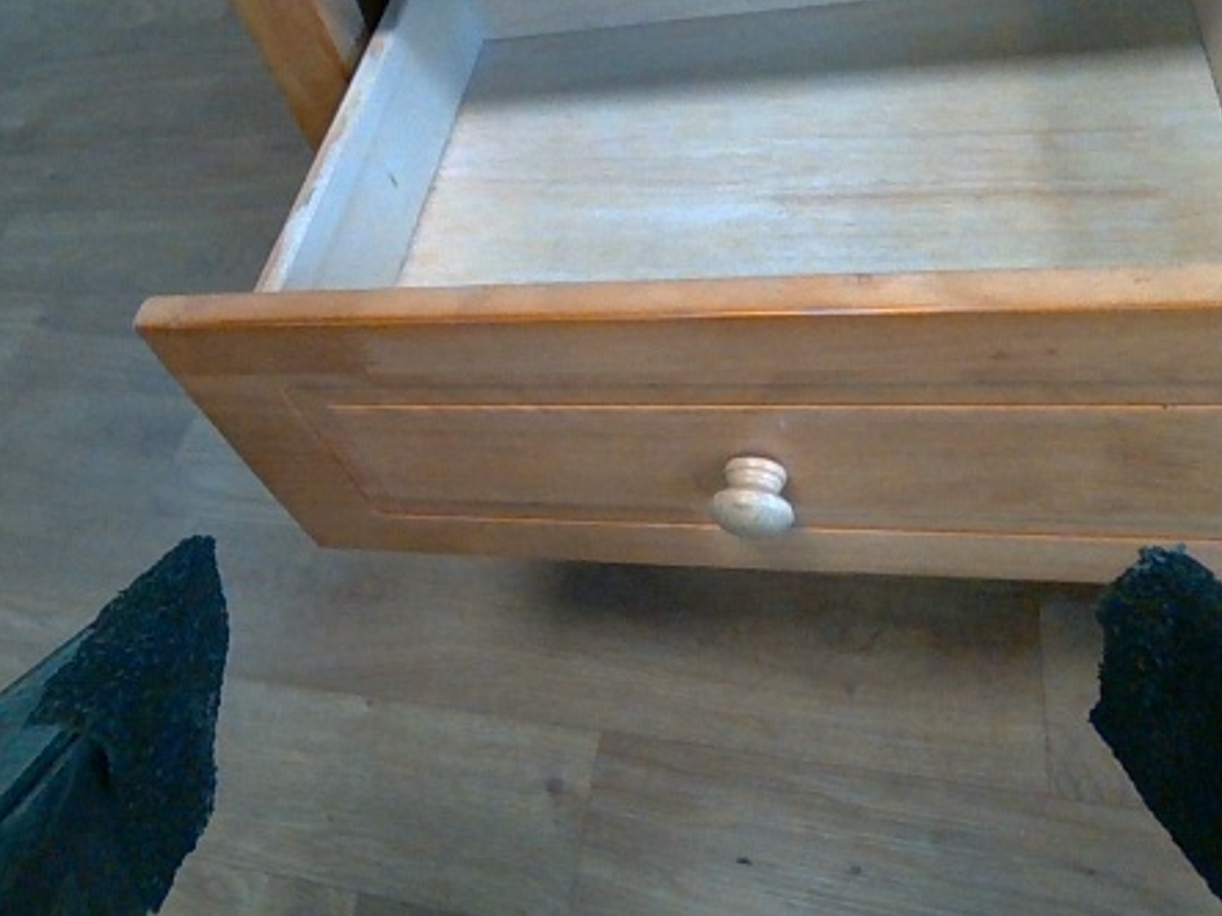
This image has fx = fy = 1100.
In the image, is the drawer located at <950, 244> up or down from the round knob? Answer in JSON.
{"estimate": "up"}

Identify the direction, left or right, in which the drawer located at <950, 244> must move to be horizontally centred in the picture. Answer in JSON.
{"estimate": "left"}

Horizontally in the photo, is the path from the round knob to the drawer located at <950, 244> to the right or to the left? Answer in JSON.
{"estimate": "right"}

